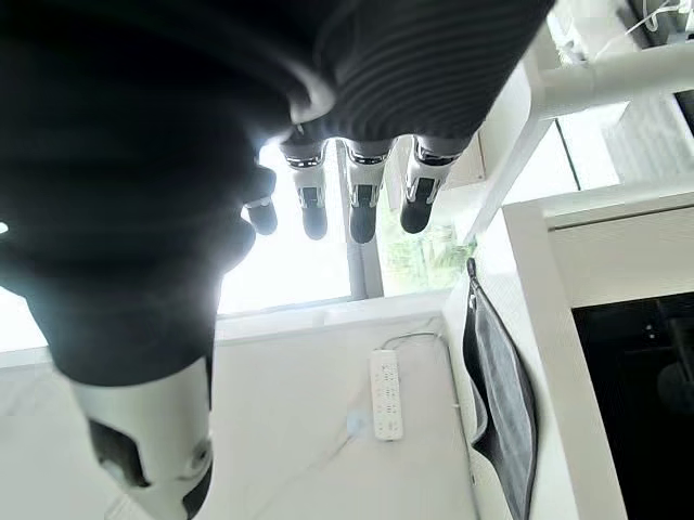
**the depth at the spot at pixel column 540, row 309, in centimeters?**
Looks like 37.6 centimeters.

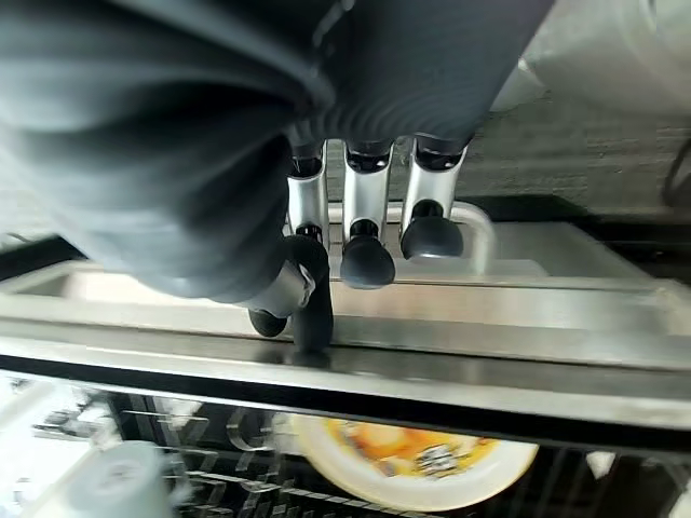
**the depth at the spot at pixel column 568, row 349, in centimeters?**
Looks like 12.0 centimeters.

